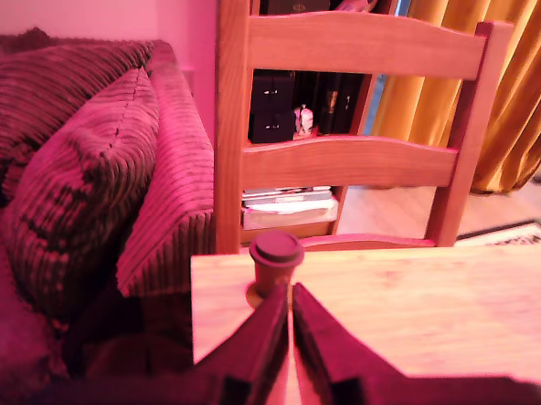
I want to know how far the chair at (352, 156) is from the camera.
About 505 mm
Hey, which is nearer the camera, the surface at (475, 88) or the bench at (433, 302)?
The bench at (433, 302)
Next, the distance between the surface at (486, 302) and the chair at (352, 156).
About 243 mm
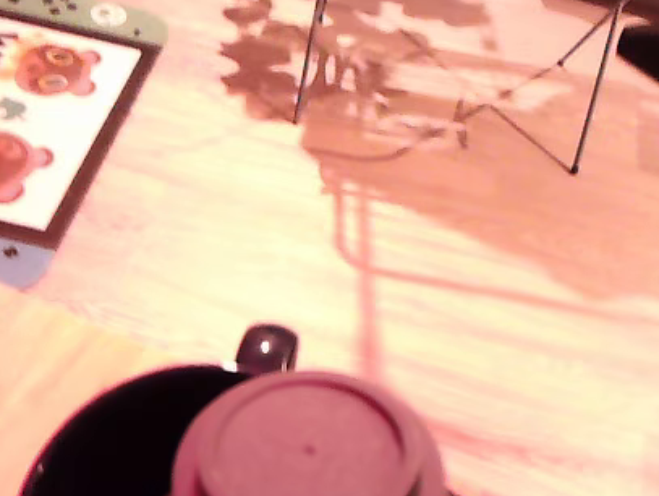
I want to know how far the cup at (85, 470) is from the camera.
About 171 mm
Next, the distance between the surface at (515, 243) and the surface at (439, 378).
About 385 mm
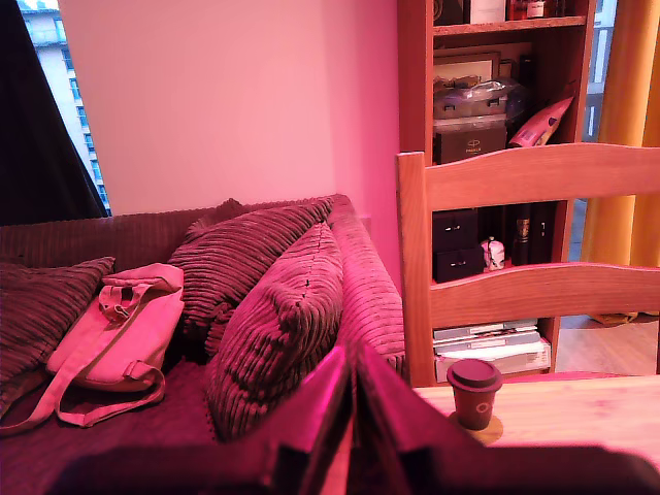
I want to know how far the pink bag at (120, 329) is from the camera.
About 936 mm
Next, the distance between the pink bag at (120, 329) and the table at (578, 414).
About 852 mm
